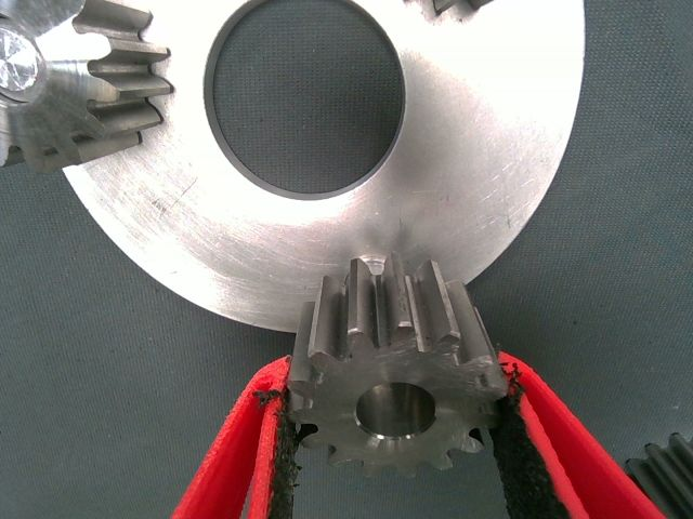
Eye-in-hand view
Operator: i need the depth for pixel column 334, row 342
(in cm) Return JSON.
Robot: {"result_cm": 7.8}
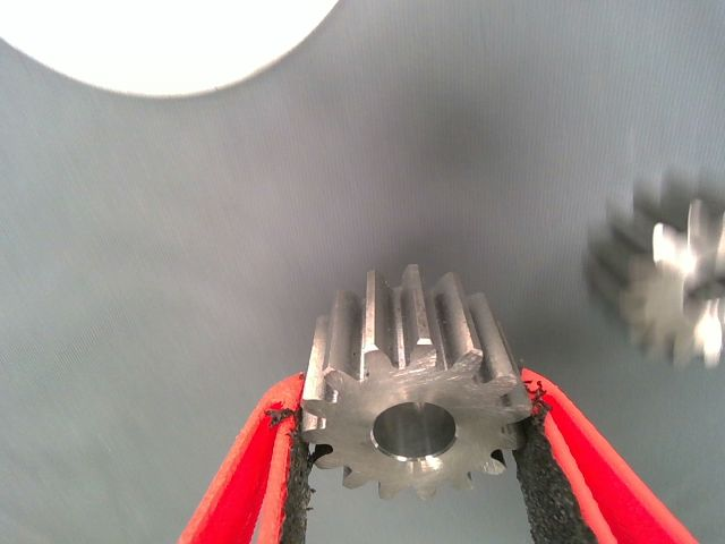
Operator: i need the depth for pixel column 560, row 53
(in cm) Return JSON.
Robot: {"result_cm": 12.2}
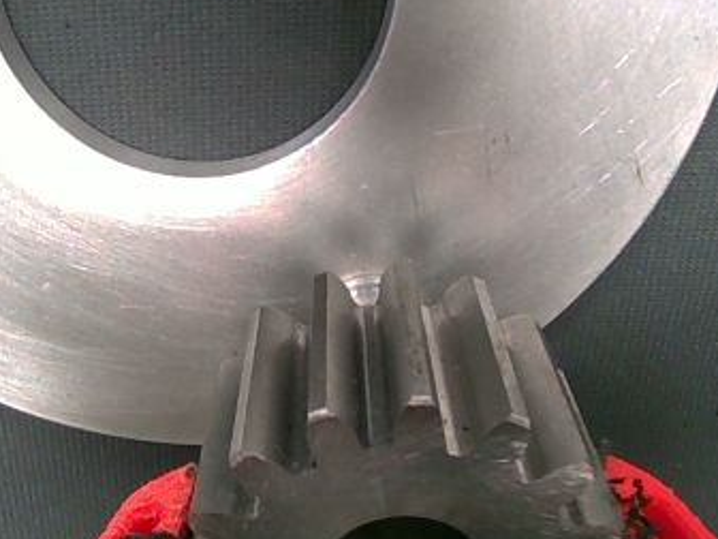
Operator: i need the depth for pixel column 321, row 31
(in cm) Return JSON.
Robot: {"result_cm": 10.7}
